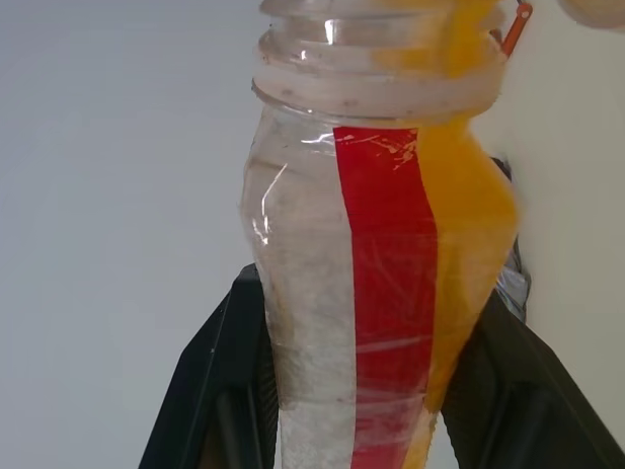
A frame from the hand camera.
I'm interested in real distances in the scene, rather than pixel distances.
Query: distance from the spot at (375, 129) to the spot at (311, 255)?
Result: 0.021 metres
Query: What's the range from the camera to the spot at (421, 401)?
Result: 0.071 metres
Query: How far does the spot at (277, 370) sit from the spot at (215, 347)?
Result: 0.014 metres
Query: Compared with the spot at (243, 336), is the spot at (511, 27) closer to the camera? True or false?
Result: False
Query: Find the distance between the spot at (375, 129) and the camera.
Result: 0.061 metres
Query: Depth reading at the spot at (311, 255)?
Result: 0.060 metres
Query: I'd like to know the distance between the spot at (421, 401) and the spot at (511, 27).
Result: 0.515 metres
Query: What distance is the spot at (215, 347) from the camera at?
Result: 0.065 metres
